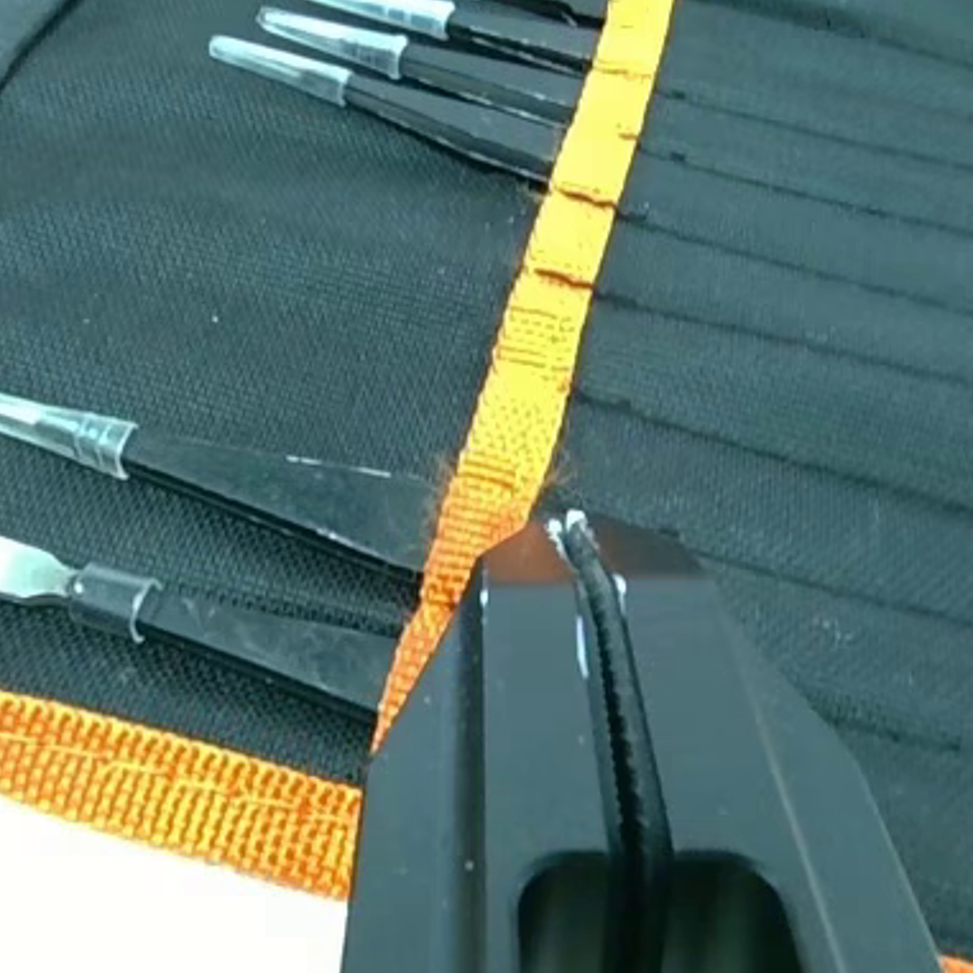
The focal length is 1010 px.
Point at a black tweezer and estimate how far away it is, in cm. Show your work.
Location: (506, 141)
Edges: (210, 41), (554, 156)
Size in pixels = √((554 - 210)² + (156 - 41)²) = 363 px
Physical size ≈ 5.3 cm
Distance from the camera = focal length × physical size / size in pixels = 1010 × 5.3 / 363 = 14.7 cm
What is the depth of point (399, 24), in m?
0.150
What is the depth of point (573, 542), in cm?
9.7
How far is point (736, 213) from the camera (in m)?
0.137
